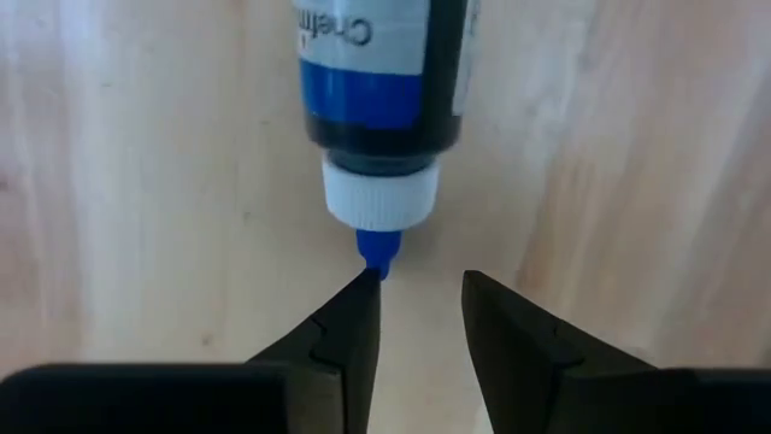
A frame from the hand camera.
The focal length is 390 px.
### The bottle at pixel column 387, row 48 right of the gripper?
Nope.

